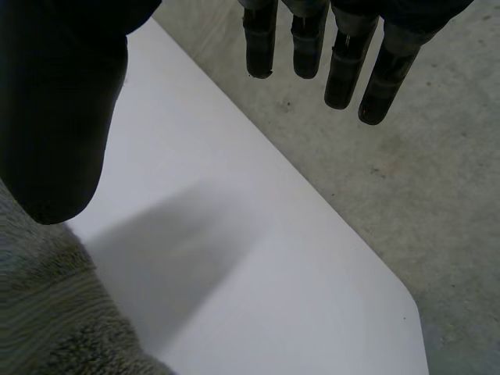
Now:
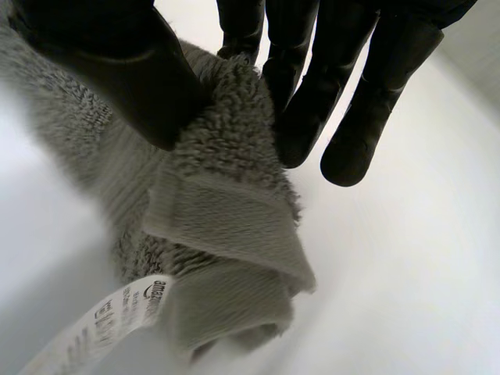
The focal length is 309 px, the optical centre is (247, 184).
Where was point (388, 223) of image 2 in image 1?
out of view
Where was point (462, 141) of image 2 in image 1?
[326, 262]
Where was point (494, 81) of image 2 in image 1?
[347, 193]
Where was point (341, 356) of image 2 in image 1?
out of view
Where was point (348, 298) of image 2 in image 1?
out of view
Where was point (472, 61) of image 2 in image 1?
[327, 174]
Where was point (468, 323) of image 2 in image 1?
out of view
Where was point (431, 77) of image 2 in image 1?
[294, 190]
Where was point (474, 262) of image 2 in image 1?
out of view
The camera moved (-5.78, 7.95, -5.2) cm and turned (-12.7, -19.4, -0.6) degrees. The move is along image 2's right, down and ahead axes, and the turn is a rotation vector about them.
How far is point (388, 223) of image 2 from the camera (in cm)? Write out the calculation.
Same point in image 1: out of view, so can't triangulate
Depth: about 27.7 cm
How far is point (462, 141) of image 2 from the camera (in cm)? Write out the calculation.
Same point in image 1: (326, 262)
Lens distortion: small
Corrected for the turn = (326, 262) rotated by (12.7, 19.4, 0.6) degrees = (448, 199)
Disparity in y = 199 - 141 = 58 px
Pixels from centre = 199 - 184 = 15 px
Depth = (focal length * move down - pixels from centre * move ahead) / disparity = (309 * 7.95 - 15 * (-5.2)) / 58 = (2456.55 - (-78)) / 58 = 2534.55 / 58 = 43.7 cm
